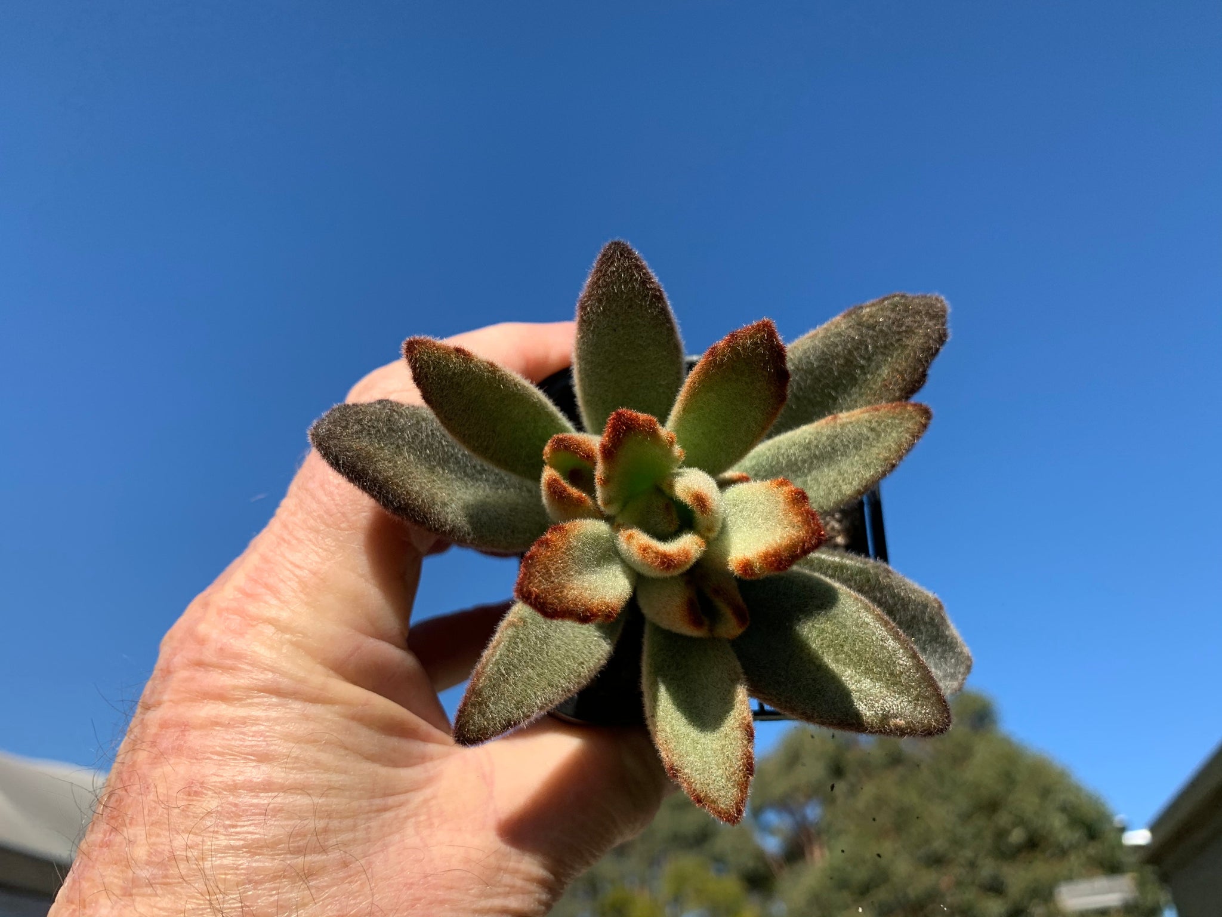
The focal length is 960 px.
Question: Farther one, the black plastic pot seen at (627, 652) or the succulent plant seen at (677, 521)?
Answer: The black plastic pot

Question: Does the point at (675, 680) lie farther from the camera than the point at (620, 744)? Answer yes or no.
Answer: No

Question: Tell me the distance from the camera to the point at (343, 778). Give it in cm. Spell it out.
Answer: Eighteen centimetres

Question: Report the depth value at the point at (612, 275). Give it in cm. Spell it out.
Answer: Seventeen centimetres

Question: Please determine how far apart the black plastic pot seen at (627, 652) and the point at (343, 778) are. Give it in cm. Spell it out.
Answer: Six centimetres

